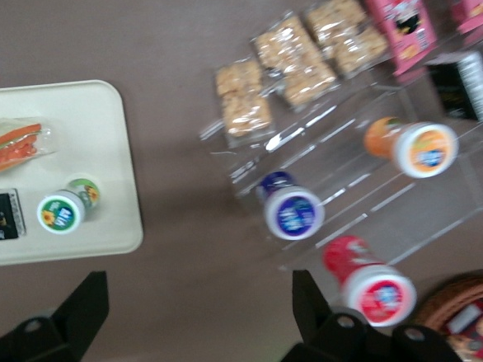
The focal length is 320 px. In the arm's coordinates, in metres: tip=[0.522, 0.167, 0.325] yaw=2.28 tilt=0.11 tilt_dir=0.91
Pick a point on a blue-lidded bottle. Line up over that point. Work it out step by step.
Blue-lidded bottle: at (292, 209)
Where the gripper would land: (212, 149)
Gap right in the picture: about 0.081 m
Gap up in the picture: about -0.031 m
Picture right, in the arm's axes = (cos(yaw), sin(yaw)) = (cos(2.28), sin(2.28)) = (-0.651, 0.759)
Picture up, in the arm's axes = (-sin(yaw), cos(yaw)) = (-0.759, -0.651)
Move = gap right * picture right + gap up * picture up = 0.081 * (-0.651, 0.759) + (-0.031) * (-0.759, -0.651) = (-0.029, 0.082) m
Goal = tip + move = (0.522, 0.167) + (-0.029, 0.082) = (0.493, 0.249) m
Distance to move = sqrt((-0.029)^2 + 0.082^2) = 0.087 m
Lined up before the move (within 0.02 m)? 0.087 >= 0.02, so no
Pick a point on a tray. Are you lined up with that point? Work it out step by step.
Tray: at (62, 124)
Where the gripper would land: (212, 149)
Gap right in the picture: about -0.217 m
Gap up in the picture: about 0.044 m
Picture right, in the arm's axes = (cos(yaw), sin(yaw)) = (cos(2.28), sin(2.28)) = (-0.651, 0.759)
Picture up, in the arm's axes = (-sin(yaw), cos(yaw)) = (-0.759, -0.651)
Move = gap right * picture right + gap up * picture up = -0.217 * (-0.651, 0.759) + 0.044 * (-0.759, -0.651) = (0.108, -0.193) m
Goal = tip + move = (0.522, 0.167) + (0.108, -0.193) = (0.630, -0.026) m
Distance to move = sqrt(0.108^2 + (-0.193)^2) = 0.221 m
Lined up (within 0.02 m)? 0.221 >= 0.02, so no
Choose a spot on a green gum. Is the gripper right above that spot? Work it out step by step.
Green gum: at (62, 211)
Where the gripper would land: (212, 149)
Gap right in the picture: about -0.191 m
Gap up in the picture: about -0.059 m
Picture right, in the arm's axes = (cos(yaw), sin(yaw)) = (cos(2.28), sin(2.28)) = (-0.651, 0.759)
Picture up, in the arm's axes = (-sin(yaw), cos(yaw)) = (-0.759, -0.651)
Move = gap right * picture right + gap up * picture up = -0.191 * (-0.651, 0.759) + (-0.059) * (-0.759, -0.651) = (0.169, -0.107) m
Goal = tip + move = (0.522, 0.167) + (0.169, -0.107) = (0.691, 0.060) m
Distance to move = sqrt(0.169^2 + (-0.107)^2) = 0.200 m
Lined up (within 0.02 m)? 0.200 >= 0.02, so no
